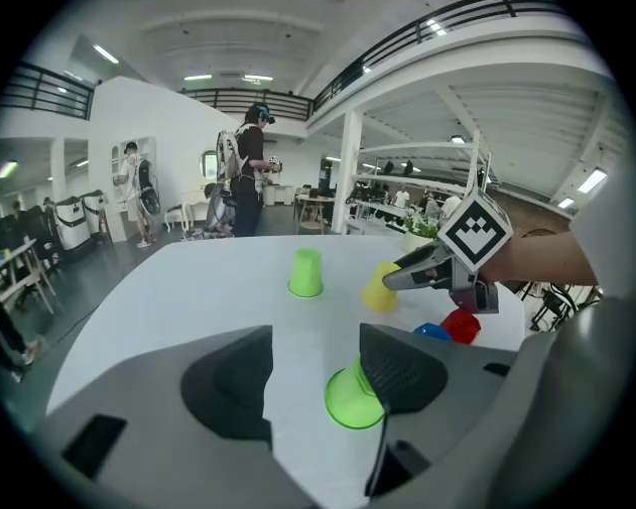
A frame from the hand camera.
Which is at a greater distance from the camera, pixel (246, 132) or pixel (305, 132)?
pixel (305, 132)
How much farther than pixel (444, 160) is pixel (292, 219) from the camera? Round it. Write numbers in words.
two hundred twenty-five centimetres
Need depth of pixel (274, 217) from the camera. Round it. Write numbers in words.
three hundred ninety centimetres
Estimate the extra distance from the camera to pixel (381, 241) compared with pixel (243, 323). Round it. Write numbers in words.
forty-four centimetres
